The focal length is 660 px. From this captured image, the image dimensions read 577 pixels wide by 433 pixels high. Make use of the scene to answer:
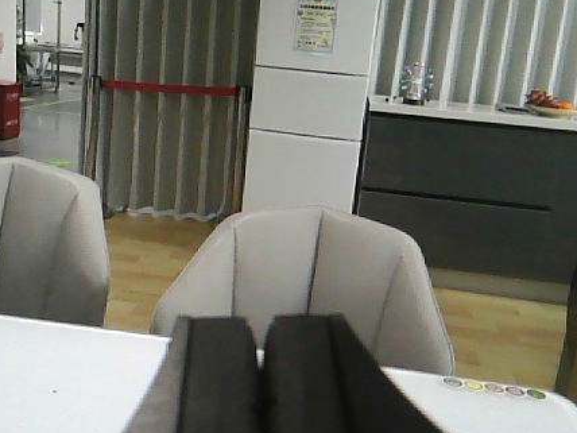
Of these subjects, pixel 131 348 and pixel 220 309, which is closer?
pixel 131 348

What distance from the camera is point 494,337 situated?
2.970 meters

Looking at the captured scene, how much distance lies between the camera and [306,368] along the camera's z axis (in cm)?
10.7

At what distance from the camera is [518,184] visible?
11.166ft

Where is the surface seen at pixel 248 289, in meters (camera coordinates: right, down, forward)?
(-0.068, 0.124, 1.133)

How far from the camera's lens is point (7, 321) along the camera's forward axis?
3.194 ft

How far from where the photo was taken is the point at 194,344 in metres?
0.110

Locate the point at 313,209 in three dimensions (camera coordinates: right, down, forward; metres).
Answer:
(0.044, -0.012, 1.188)

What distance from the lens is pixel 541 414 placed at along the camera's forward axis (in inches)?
35.61

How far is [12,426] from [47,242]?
0.559 meters

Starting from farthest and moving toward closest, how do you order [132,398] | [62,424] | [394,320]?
1. [394,320]
2. [132,398]
3. [62,424]

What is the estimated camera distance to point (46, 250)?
4.076ft

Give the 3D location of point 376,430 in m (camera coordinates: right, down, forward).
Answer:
(0.011, 0.028, 0.089)

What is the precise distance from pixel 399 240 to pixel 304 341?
1039 millimetres

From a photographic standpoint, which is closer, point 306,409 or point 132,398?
point 306,409

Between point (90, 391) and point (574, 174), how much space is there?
10.040 feet

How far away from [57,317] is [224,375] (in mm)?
1198

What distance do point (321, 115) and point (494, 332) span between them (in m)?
1.277

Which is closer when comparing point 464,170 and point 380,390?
point 380,390

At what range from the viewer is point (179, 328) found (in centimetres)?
11.6

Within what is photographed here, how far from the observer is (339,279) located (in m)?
1.130

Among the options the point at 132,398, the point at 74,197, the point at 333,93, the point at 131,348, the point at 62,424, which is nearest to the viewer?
the point at 62,424

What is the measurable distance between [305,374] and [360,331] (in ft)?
3.376
